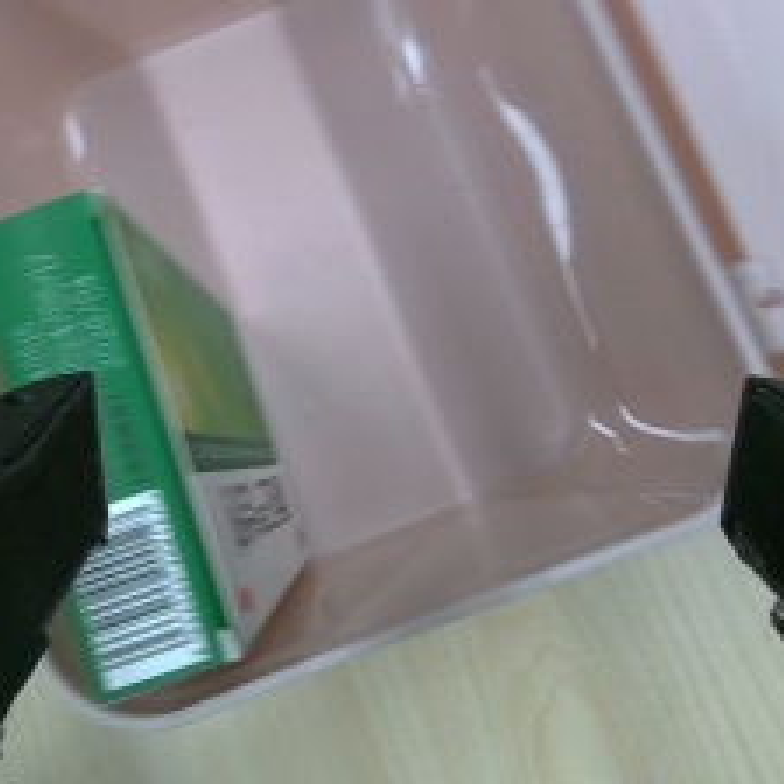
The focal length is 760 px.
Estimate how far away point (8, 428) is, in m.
0.080
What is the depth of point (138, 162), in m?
0.293
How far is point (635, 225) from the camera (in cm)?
17.6
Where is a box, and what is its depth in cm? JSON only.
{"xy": [103, 309], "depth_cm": 14.1}
